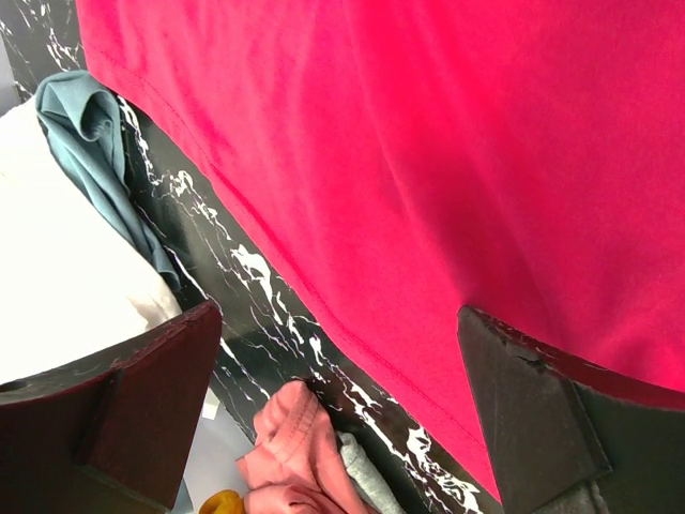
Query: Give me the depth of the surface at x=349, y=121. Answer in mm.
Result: The depth is 154 mm.
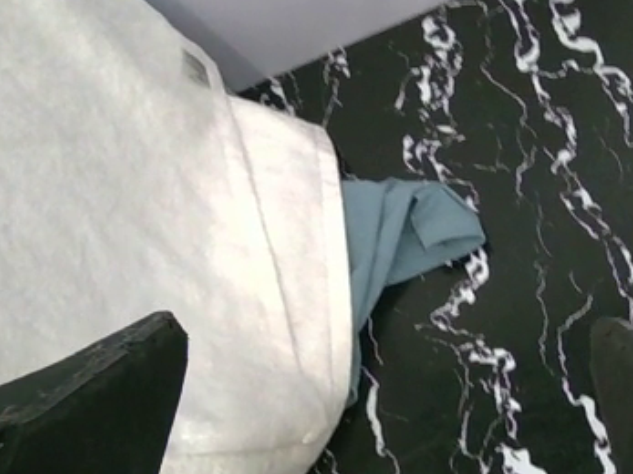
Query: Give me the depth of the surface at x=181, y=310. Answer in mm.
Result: The depth is 462 mm.
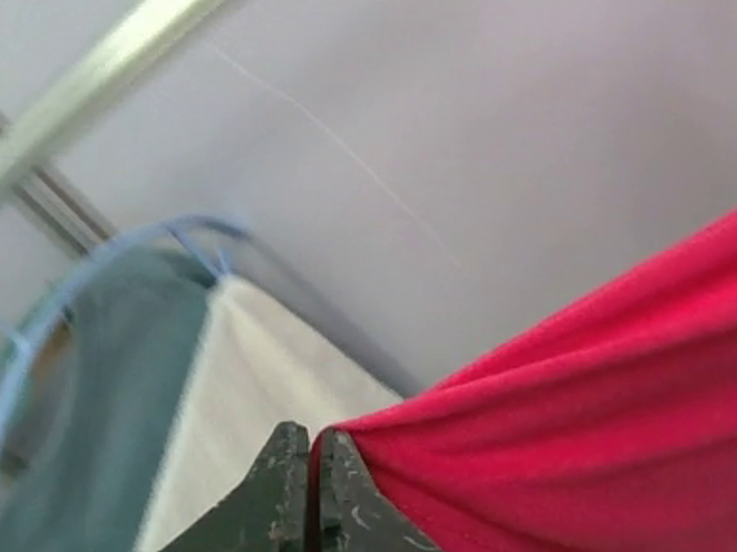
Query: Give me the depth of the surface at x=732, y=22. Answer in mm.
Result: The depth is 476 mm.
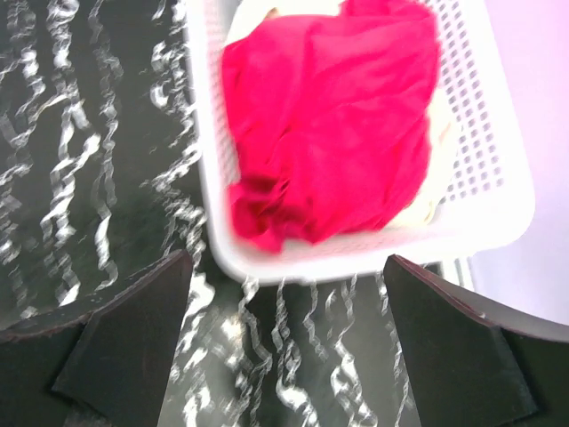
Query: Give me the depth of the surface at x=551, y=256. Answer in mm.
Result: The depth is 299 mm.
